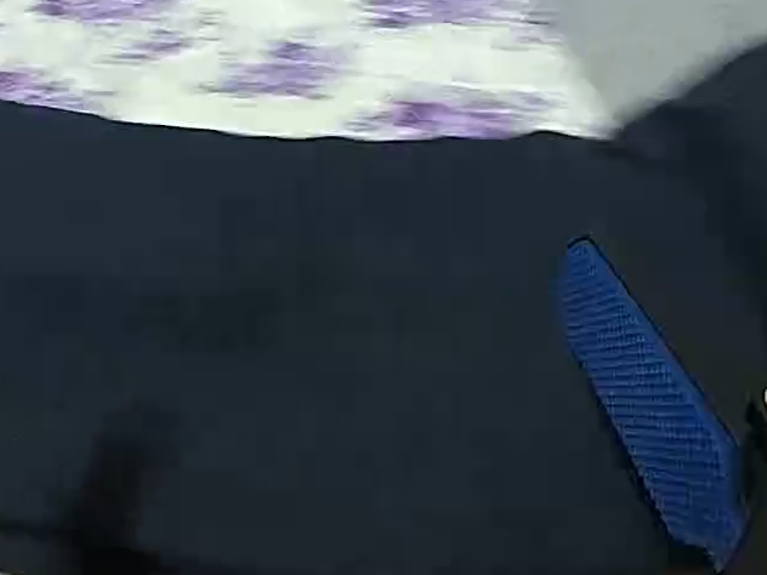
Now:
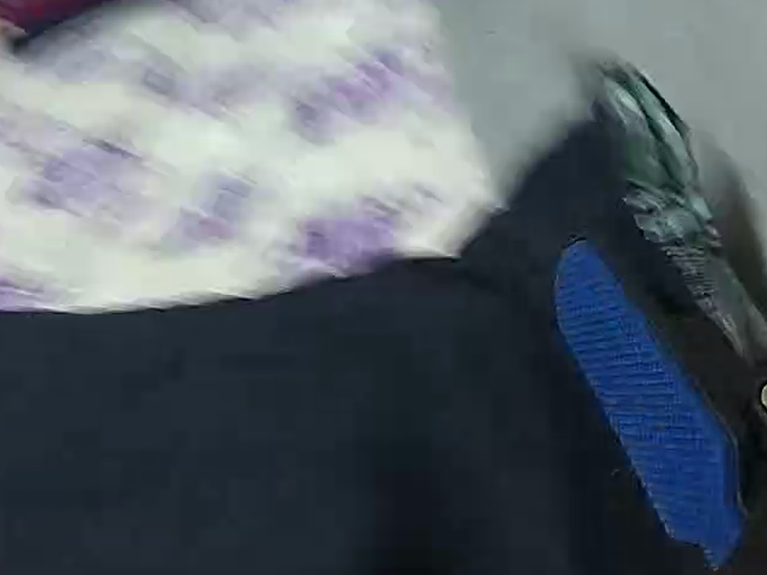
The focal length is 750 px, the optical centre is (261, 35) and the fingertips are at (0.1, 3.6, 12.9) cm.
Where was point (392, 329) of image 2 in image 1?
[539, 200]
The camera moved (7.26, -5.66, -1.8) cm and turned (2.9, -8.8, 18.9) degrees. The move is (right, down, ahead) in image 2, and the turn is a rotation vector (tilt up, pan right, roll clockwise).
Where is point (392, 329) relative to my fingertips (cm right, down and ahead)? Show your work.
Match in image 1: (539, 200)
Lens distortion: large, but it has little effect on this depth
With the camera's turn undone = (539, 200) rotated by (-2.9, 8.8, -18.9) degrees = (731, 126)
Parallax in x = 731 - 392 = 339 px
Pixels from centre = 731 - 261 = 470 px
Depth = (focal length * move right - pixels from centre * move ahead) / parallax = (750 * 7.26 - 470 * (-1.8)) / 339 = (5445 - (-846)) / 339 = 6291 / 339 = 18.6 cm
Right of the camera: about 3.5 cm
Down from the camera: about 7.8 cm
From the fingertips = (right, down, depth) - fingertips = (3.5, 7.8, 18.6) - (0.1, 3.6, 12.9) = (3.4, 4.2, 5.7) cm
Between the fingers? no
